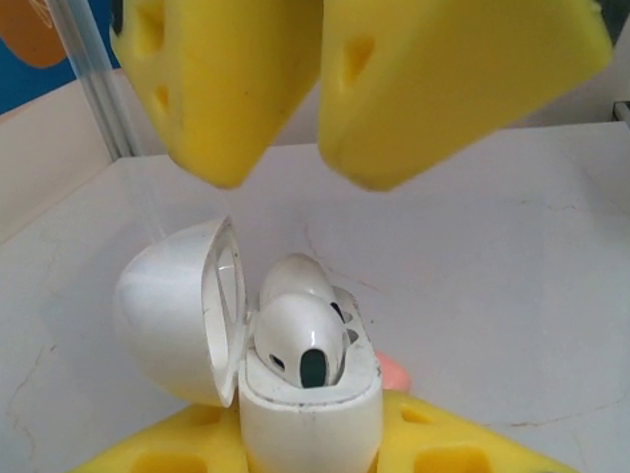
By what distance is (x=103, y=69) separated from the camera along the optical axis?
79.9 cm

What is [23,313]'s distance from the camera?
1.583 feet

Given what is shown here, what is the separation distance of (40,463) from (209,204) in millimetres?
340

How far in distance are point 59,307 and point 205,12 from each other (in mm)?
456

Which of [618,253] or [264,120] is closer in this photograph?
[264,120]

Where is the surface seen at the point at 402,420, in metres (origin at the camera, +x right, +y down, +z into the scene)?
(0.013, 0.026, 0.076)

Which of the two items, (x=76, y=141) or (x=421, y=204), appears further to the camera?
(x=76, y=141)

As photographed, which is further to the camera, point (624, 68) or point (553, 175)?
point (624, 68)

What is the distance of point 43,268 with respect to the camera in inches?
21.71

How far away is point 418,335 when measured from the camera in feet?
1.181

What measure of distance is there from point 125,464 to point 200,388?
0.013 metres

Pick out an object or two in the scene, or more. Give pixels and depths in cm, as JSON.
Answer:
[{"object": "charging case", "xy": [307, 443], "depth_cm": 6.5}]

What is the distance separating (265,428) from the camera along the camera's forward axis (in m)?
0.066

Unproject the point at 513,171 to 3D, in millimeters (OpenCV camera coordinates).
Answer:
(202, -67, 535)

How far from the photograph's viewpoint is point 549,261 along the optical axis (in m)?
0.401

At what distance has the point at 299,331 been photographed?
0.070 meters

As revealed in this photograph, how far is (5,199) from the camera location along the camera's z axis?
0.675 m

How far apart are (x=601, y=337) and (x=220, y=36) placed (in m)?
0.319
